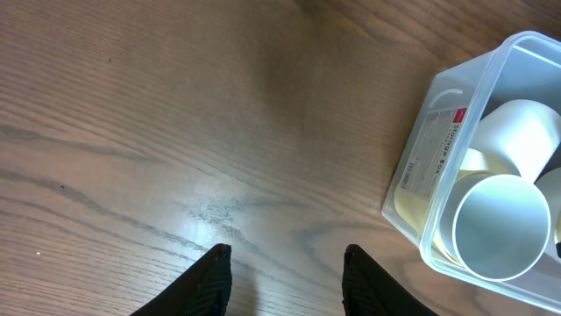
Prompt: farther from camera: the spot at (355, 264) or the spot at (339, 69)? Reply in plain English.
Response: Of the spot at (355, 264) and the spot at (339, 69), the one with the larger depth is the spot at (339, 69).

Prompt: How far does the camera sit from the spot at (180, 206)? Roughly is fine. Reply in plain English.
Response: Measured from the camera, the spot at (180, 206) is 11 in away.

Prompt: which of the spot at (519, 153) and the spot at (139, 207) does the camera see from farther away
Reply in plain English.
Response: Comparing the spot at (139, 207) and the spot at (519, 153), the more distant object is the spot at (139, 207).

